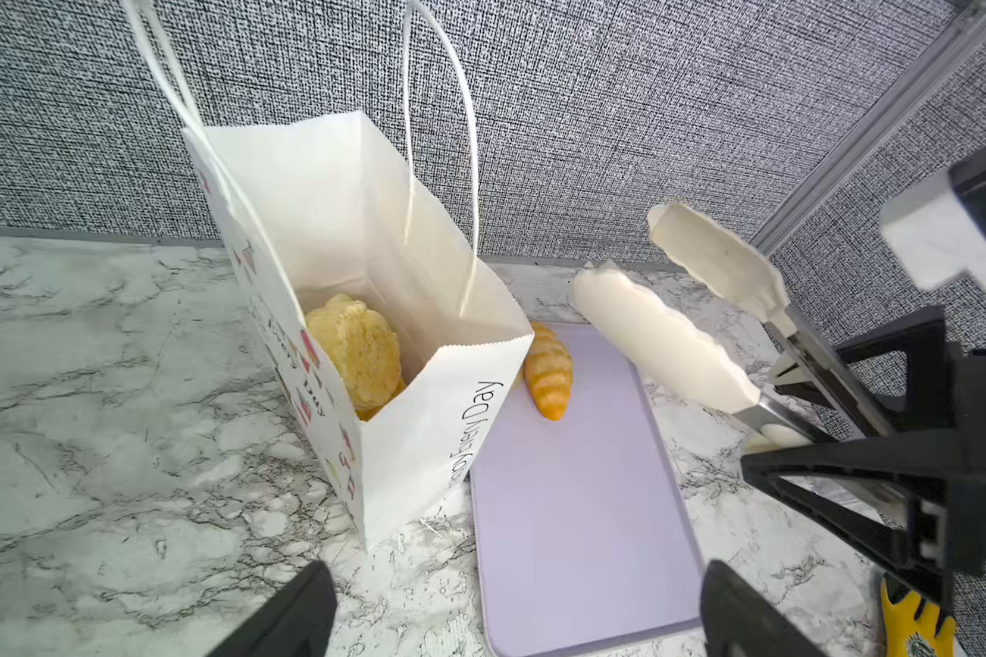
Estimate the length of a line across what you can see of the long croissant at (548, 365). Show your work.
Real size ≈ 10.0 cm
Opposite edges: (541, 412), (554, 334)
Size in pixels = √((554 - 541)² + (412 - 334)²) = 79 px
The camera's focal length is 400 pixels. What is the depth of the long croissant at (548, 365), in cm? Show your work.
Distance = focal length × real size / size in pixels = 400 × 10.0 / 79 = 50.6 cm
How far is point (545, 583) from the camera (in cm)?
41.4
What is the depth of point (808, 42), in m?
0.53
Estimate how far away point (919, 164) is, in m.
0.60
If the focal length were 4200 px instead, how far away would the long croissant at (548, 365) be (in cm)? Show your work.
Distance = focal length × real size / size in pixels = 4200 × 10.0 / 79 = 531.6 cm
